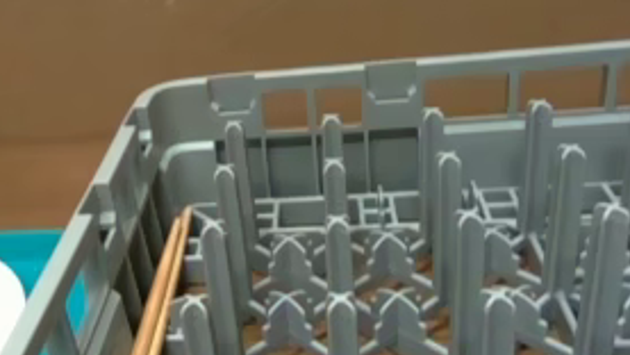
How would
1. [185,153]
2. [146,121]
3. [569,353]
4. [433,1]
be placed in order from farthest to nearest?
[433,1], [185,153], [146,121], [569,353]

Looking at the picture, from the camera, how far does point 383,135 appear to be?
18.32 inches

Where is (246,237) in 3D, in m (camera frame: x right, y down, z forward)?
(-0.041, 0.035, 0.432)

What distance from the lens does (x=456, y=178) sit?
410 millimetres

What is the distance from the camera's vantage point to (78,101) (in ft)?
2.035

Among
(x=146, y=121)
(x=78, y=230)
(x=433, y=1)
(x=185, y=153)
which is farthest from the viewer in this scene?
(x=433, y=1)

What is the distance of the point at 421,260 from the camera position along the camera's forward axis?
1.438 ft

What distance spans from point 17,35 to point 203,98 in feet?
0.792

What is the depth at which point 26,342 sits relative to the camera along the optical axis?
23.5cm

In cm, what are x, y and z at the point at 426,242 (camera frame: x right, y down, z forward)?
(6.0, 3.7, 43.8)

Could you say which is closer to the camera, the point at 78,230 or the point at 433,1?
the point at 78,230

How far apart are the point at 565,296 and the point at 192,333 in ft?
0.630

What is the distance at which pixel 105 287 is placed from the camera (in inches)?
12.79

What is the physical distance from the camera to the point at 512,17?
0.583 meters

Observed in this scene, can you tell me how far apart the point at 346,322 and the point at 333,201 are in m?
0.134

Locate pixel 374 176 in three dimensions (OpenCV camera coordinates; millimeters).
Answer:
(34, -1, 477)

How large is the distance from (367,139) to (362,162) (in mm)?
16

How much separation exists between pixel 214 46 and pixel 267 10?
52 mm

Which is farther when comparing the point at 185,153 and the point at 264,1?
the point at 264,1

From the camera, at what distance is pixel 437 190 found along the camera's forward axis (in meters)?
0.422

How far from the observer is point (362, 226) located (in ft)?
1.484

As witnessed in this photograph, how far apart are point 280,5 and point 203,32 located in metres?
0.066

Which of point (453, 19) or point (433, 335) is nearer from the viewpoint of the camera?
point (433, 335)
